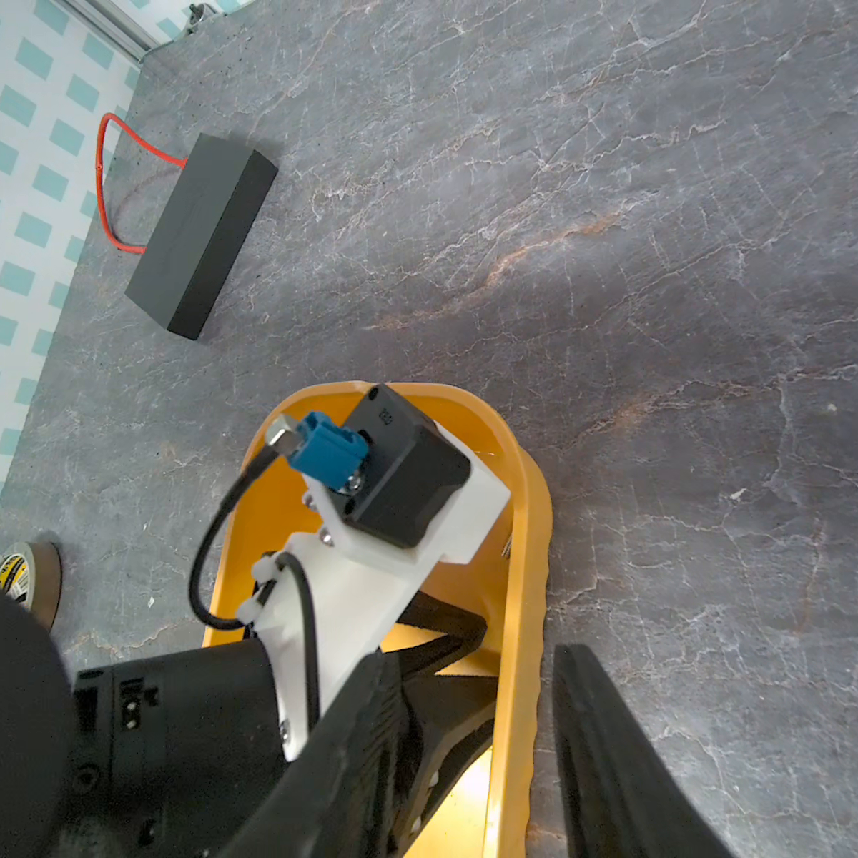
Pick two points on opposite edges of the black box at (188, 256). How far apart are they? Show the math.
True size ≈ 15.9 cm
Edge pixels: (157, 321), (242, 145)
Apparent size = √((242 - 157)² + (321 - 145)²) = 195 px
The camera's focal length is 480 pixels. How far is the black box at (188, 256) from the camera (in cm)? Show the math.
Distance from the camera = focal length × true size / apparent size = 480 × 15.9 / 195 = 39.1 cm
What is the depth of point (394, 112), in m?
0.367
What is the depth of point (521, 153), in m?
0.301
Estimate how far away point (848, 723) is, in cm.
17.3
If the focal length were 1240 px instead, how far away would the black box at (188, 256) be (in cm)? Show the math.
Distance from the camera = focal length × true size / apparent size = 1240 × 15.9 / 195 = 101.1 cm
